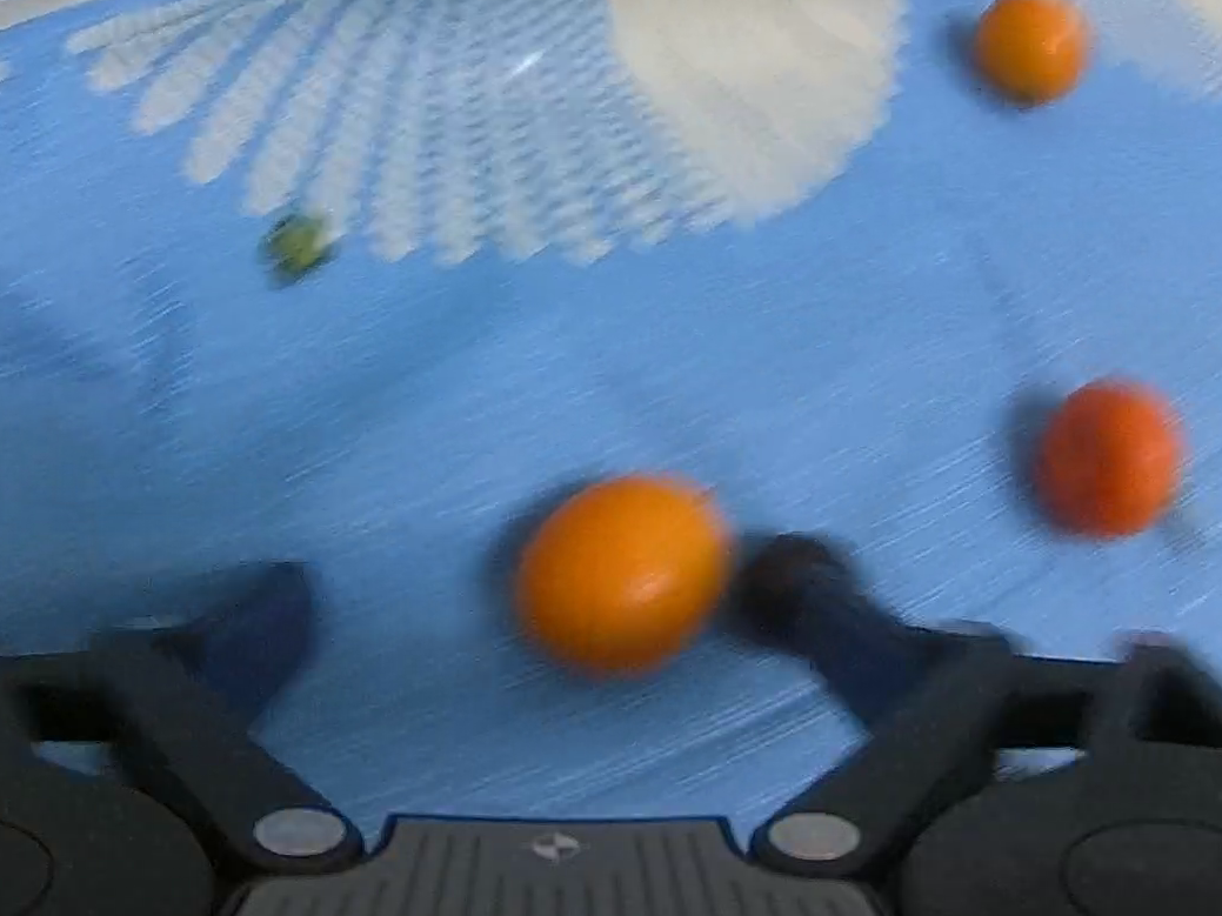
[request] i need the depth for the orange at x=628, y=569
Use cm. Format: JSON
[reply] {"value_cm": 14.6}
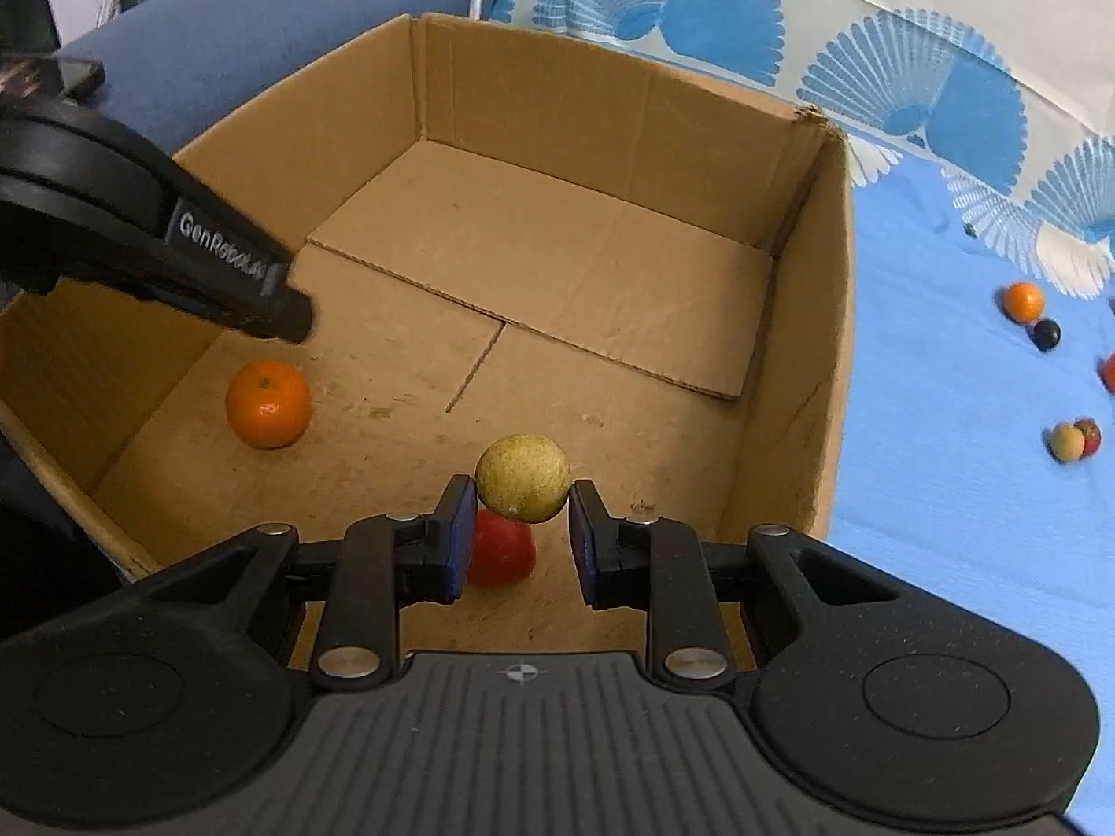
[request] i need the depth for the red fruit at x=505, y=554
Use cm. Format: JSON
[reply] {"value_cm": 19.9}
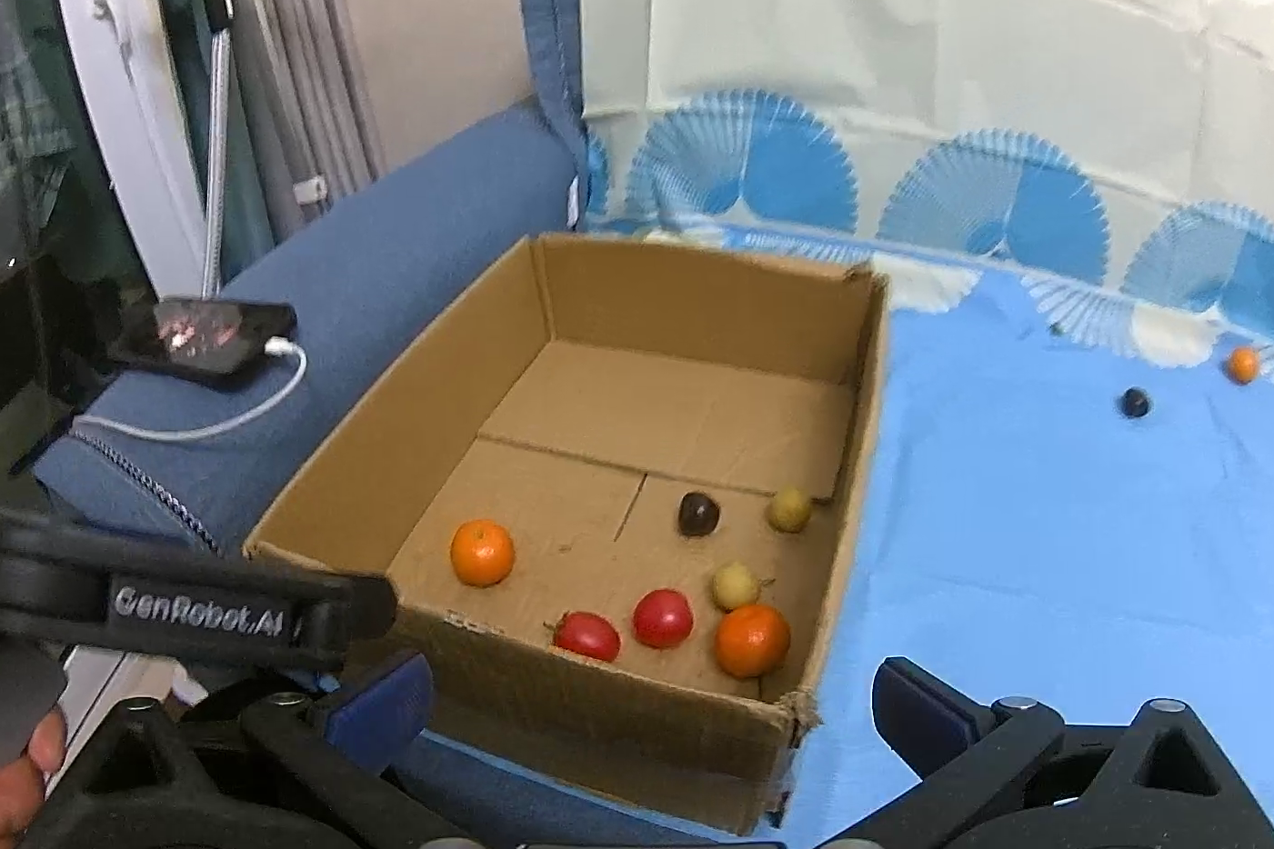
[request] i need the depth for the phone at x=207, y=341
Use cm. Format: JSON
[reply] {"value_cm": 36.8}
